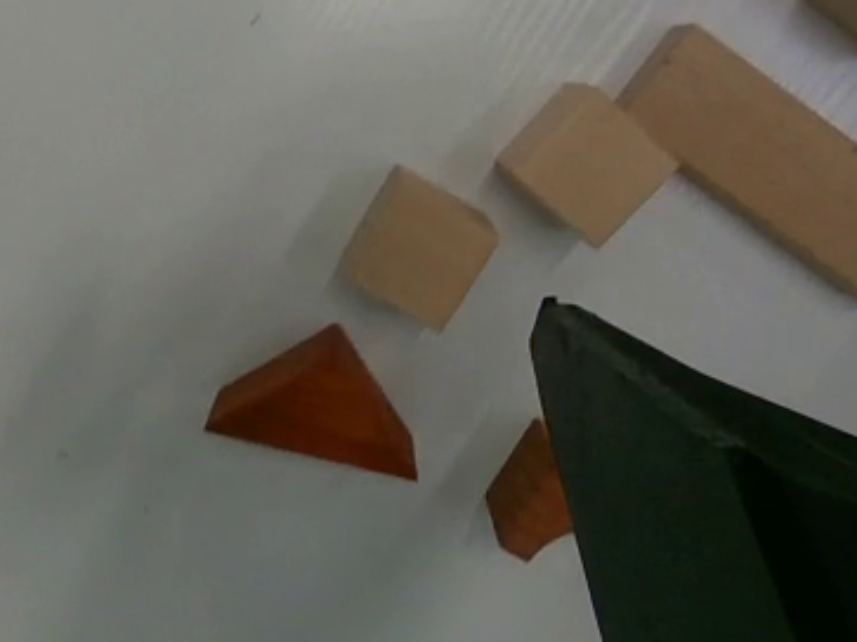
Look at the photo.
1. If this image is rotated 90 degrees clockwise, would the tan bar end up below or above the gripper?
below
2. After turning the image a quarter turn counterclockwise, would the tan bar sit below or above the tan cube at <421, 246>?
above
